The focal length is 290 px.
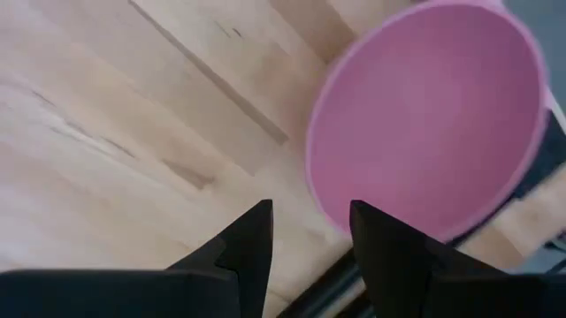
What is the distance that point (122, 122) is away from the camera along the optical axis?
0.204m

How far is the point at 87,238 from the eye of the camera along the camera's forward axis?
0.233 meters

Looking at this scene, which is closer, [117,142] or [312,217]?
[117,142]

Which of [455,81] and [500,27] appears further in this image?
[455,81]

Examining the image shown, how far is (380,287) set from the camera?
80 mm

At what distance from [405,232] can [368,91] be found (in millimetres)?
148

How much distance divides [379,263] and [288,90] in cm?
15.9

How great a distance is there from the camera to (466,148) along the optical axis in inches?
7.78

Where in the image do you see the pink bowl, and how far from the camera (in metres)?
(424, 116), 0.207 metres

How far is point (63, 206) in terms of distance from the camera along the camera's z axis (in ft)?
0.720

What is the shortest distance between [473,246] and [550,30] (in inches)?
8.32

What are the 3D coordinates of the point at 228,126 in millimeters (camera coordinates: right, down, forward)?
(-43, -27, 217)

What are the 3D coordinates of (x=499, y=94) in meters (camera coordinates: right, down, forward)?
(0.133, -0.041, 0.175)

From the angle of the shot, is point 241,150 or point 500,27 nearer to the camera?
point 500,27

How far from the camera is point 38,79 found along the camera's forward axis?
0.186 meters

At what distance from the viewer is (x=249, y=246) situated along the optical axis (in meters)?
0.067

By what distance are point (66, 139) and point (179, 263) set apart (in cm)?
19.9

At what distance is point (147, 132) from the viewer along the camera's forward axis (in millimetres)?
210
